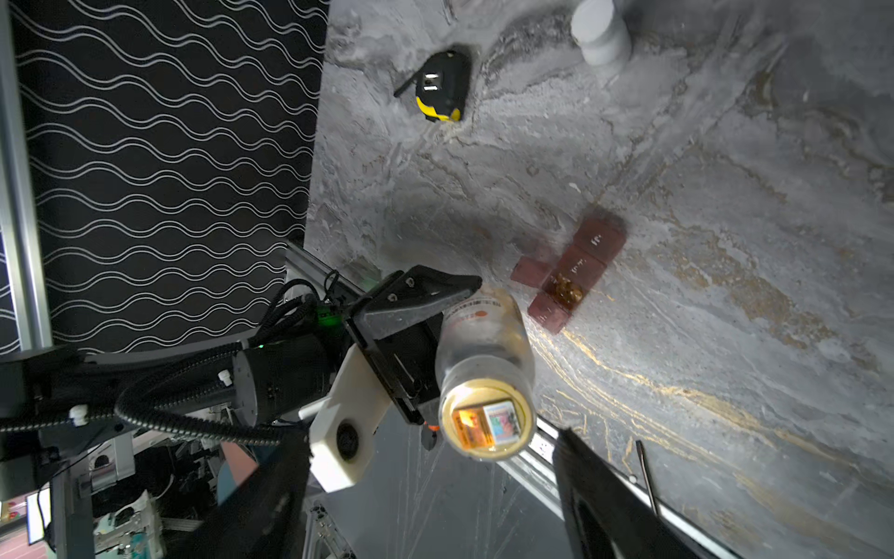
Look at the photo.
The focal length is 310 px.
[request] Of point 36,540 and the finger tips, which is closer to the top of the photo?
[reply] the finger tips
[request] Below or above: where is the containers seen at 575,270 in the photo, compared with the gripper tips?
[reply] above
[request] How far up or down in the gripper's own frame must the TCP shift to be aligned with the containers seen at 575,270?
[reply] down: 5.1 cm
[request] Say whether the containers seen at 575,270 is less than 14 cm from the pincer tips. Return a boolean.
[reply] false
